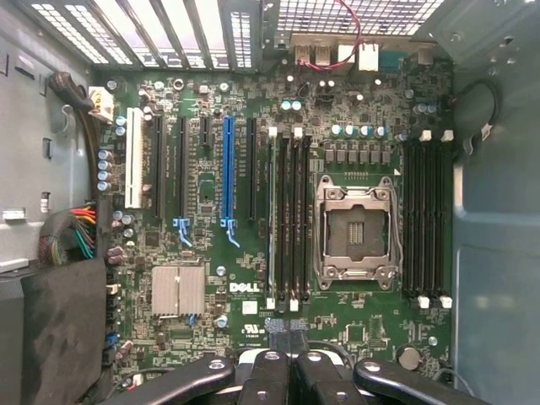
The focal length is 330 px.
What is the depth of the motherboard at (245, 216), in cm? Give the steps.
Real size ~ 26.7 cm
Endpoints: (113, 216), (409, 216)
Size in the image = 409 - 113 = 296 px
Distance from the camera = focal length * real size / size in the image = 330 * 26.7 / 296 = 29.8 cm
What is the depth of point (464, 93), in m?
0.290
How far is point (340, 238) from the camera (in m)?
0.303
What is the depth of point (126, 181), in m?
0.298
